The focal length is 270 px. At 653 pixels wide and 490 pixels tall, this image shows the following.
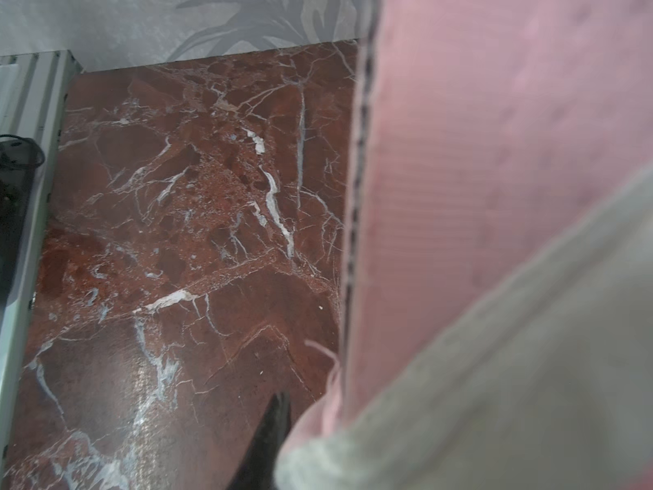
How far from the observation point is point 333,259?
27.5 cm

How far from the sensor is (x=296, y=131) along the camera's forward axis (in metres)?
0.37

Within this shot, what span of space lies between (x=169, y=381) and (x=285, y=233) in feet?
0.51

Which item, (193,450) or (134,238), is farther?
(134,238)

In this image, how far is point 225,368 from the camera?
8.43 inches

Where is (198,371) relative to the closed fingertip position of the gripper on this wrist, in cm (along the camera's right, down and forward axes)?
(-9.5, 4.2, 11.6)

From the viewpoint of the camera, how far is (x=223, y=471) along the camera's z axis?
0.18m

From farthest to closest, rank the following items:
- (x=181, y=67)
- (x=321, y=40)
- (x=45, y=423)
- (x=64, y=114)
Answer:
(x=321, y=40) → (x=181, y=67) → (x=64, y=114) → (x=45, y=423)

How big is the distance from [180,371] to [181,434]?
0.04m

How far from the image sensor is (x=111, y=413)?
0.624ft

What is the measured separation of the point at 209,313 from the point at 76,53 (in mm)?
507

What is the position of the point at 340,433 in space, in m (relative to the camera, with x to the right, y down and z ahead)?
(0.003, 0.040, 0.064)

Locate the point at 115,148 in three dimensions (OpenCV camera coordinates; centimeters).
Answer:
(-26.4, -11.2, 32.4)

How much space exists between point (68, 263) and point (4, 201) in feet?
0.31

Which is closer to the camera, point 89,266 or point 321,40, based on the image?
point 89,266

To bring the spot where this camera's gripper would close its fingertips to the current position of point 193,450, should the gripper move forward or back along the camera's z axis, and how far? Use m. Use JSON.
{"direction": "forward", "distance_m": 0.092}

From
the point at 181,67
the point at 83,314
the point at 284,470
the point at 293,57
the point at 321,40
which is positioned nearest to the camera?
the point at 284,470

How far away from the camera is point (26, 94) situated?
14.06 inches

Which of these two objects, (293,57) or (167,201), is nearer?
(167,201)

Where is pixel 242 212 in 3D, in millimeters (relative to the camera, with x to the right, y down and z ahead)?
(-92, -33, 294)

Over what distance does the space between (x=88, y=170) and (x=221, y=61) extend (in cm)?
26.7

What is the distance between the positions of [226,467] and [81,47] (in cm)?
60.4

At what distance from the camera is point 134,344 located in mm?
215

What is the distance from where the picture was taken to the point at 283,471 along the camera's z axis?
59 mm

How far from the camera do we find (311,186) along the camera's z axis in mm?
322

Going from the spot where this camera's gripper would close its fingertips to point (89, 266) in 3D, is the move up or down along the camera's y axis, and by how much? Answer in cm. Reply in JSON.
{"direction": "up", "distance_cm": 3.3}

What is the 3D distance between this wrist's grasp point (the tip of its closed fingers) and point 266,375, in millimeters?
136
